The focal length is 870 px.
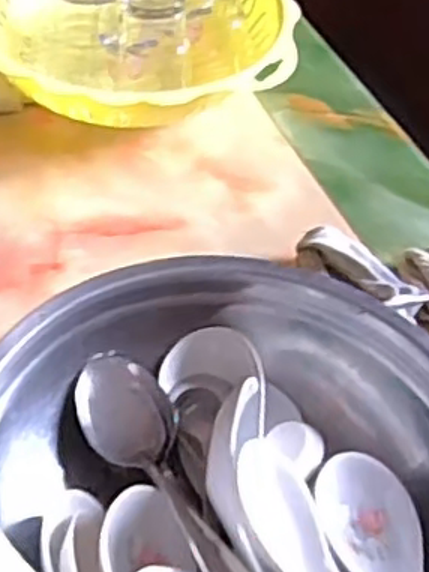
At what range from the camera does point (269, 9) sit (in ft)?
2.185

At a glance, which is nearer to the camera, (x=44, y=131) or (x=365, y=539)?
(x=365, y=539)

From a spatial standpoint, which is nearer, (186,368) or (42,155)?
(186,368)

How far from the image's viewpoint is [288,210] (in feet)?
1.951

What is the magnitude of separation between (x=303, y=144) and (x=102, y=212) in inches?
6.57

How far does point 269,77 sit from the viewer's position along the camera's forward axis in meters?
0.594

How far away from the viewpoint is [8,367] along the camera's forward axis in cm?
41.6

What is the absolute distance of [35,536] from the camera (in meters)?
0.402

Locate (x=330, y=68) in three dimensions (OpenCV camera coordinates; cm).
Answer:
(9.5, -17.9, 71.1)

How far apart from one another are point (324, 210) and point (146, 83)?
7.13 inches

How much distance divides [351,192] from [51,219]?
0.701ft

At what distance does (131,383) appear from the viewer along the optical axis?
45.6 centimetres

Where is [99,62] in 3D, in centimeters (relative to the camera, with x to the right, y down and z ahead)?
(-8.9, -17.3, 66.3)

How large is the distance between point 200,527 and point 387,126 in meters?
0.375

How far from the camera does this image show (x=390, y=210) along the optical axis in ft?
2.008

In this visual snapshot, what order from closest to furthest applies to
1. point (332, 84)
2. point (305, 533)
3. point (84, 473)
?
1. point (305, 533)
2. point (84, 473)
3. point (332, 84)

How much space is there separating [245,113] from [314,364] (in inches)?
9.88

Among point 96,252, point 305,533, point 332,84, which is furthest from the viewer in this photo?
point 332,84

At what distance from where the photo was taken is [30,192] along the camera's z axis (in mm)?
584

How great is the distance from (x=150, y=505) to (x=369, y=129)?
36.6cm

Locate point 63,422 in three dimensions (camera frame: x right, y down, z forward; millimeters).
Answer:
(-78, 70, 455)

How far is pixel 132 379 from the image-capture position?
17.97 inches

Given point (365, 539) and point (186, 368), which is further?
point (186, 368)
